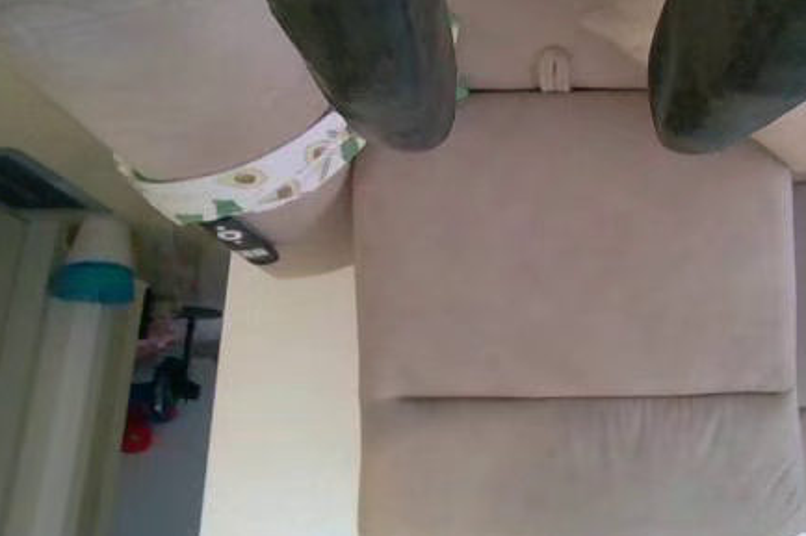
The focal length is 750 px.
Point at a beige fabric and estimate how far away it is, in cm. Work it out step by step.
Position in the image: (474, 479)
Endpoints: (363, 481), (802, 474)
Apparent size = √((802 - 363)² + (481 - 474)²) = 439 px
Actual size ≈ 56.8 cm
Distance = focal length × actual size / apparent size = 750 × 56.8 / 439 = 97.0 cm
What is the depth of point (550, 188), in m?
0.97
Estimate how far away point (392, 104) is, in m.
0.08
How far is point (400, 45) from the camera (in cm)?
7.1
